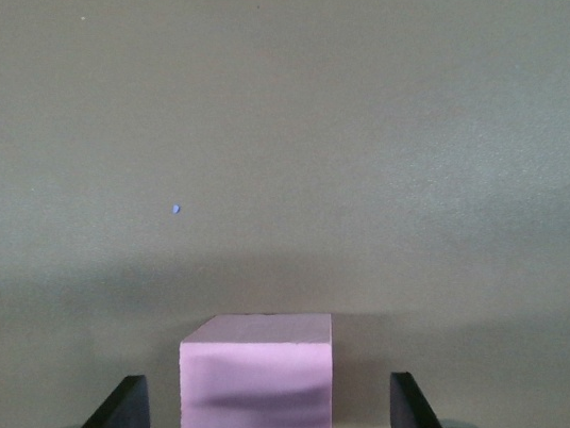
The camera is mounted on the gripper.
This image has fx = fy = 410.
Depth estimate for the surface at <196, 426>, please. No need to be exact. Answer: approximately 17 centimetres
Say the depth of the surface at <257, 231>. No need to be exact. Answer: approximately 23 centimetres
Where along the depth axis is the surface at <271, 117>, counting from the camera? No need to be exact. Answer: approximately 23 centimetres
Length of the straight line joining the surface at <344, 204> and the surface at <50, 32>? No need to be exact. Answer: approximately 20 centimetres
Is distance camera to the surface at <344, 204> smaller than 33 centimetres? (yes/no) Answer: yes
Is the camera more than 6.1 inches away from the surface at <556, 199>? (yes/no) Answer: yes
